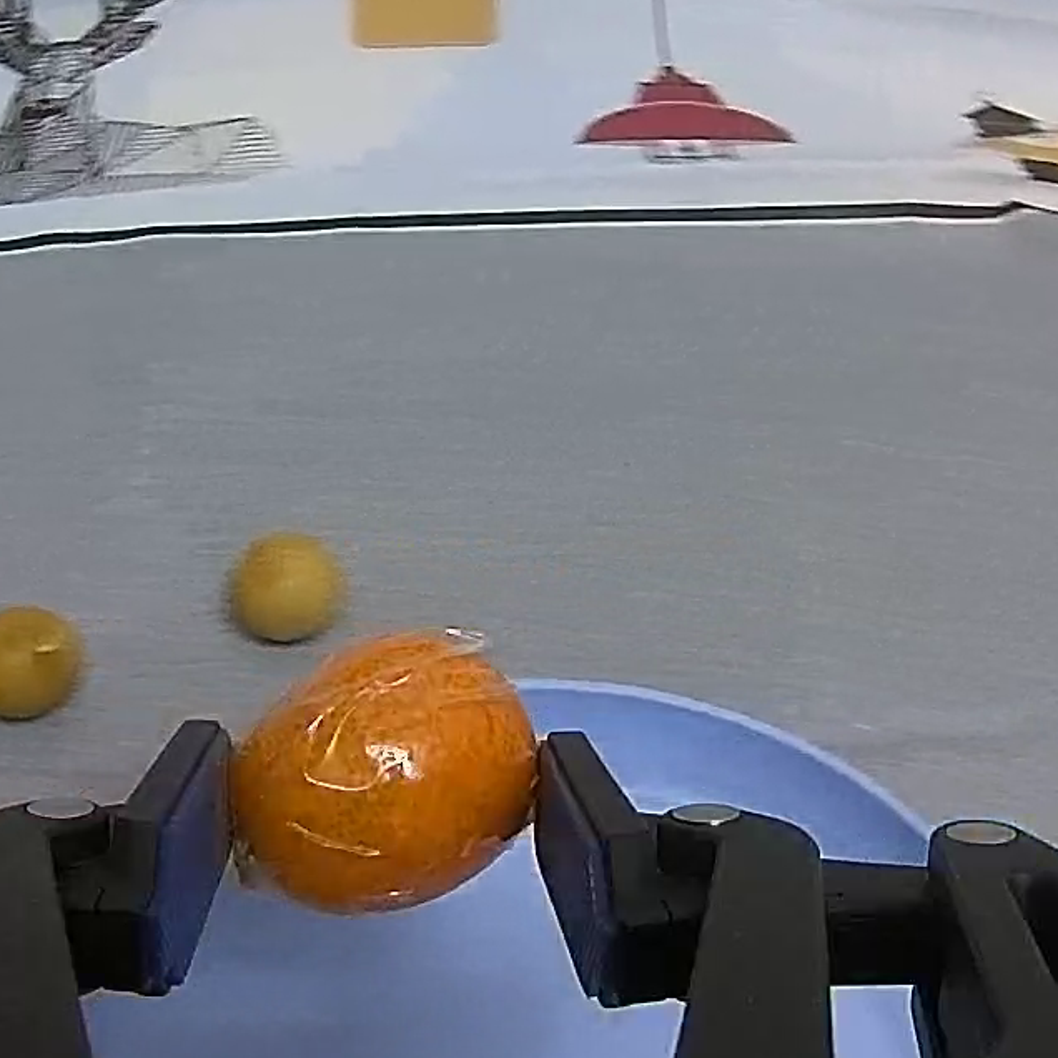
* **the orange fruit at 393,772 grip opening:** 35 mm
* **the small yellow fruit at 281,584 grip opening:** 28 mm
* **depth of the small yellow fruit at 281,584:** 297 mm
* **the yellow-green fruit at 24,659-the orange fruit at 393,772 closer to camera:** the orange fruit
